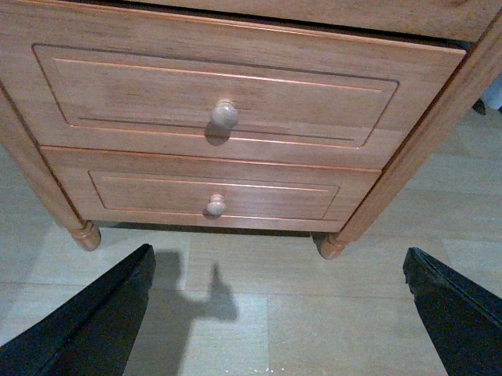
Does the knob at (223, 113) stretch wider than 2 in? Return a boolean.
False
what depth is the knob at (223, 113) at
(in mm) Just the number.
257
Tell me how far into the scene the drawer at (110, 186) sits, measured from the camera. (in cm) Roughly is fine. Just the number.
37
